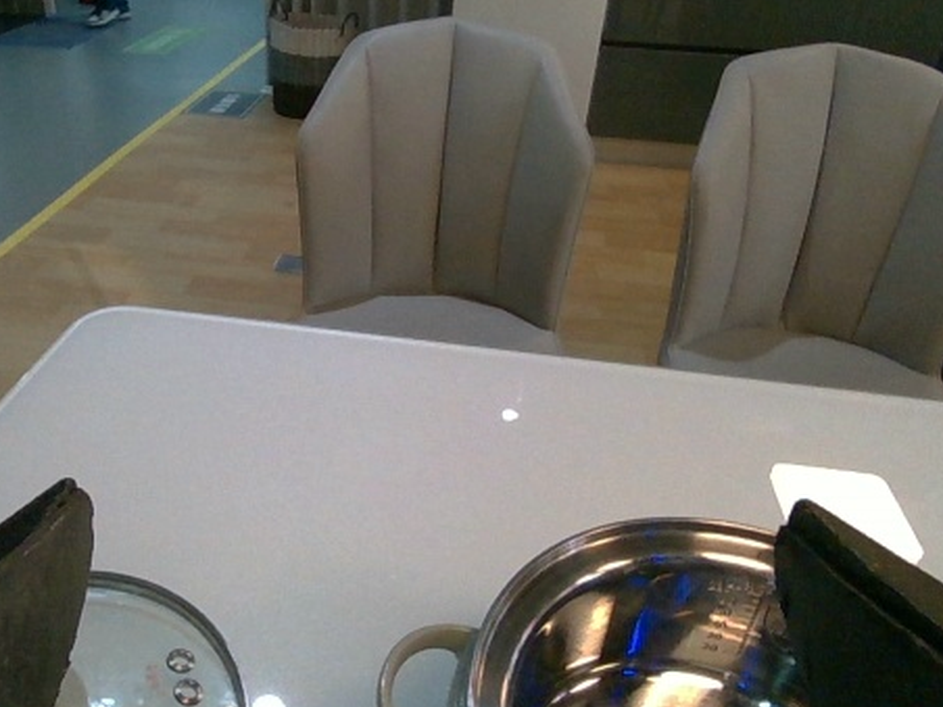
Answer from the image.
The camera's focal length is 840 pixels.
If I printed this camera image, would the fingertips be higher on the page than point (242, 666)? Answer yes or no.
Yes
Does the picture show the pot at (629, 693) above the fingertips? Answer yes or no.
No
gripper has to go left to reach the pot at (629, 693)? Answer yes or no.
No
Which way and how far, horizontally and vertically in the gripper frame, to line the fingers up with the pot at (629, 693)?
Right 0.127 m, then down 0.287 m
